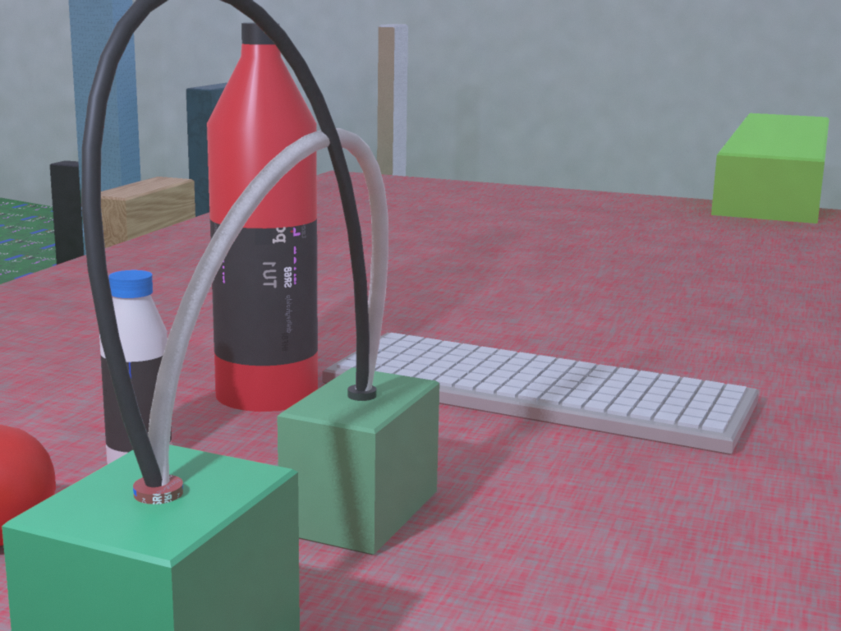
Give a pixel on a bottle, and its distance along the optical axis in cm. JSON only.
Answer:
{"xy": [271, 241], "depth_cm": 91.6}

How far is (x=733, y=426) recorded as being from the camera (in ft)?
2.97

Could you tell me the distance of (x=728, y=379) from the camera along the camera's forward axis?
1058 mm

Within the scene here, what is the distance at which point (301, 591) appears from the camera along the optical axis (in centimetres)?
67.3

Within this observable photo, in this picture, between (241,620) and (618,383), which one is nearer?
(241,620)

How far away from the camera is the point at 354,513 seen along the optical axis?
2.340 ft

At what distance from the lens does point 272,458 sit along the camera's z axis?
86.2 centimetres

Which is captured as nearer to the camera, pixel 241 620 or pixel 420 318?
pixel 241 620

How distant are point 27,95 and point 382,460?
16.903 feet

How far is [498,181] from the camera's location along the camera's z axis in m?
4.13

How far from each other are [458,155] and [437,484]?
3.45 metres

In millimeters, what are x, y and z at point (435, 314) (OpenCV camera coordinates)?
(16, -1, 1248)

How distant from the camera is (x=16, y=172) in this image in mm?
5565

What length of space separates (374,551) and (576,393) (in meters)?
0.31

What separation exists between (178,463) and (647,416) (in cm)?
45.0

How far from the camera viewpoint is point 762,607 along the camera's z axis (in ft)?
2.19

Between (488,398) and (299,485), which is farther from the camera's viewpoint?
(488,398)

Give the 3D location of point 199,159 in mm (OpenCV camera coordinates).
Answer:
(-752, -528, 3904)
